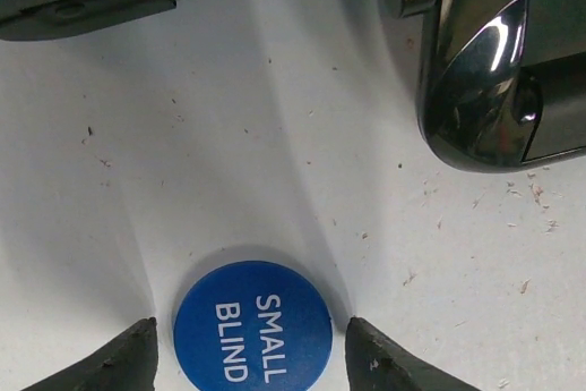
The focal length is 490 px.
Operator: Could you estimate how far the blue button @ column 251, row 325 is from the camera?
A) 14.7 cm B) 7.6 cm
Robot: A
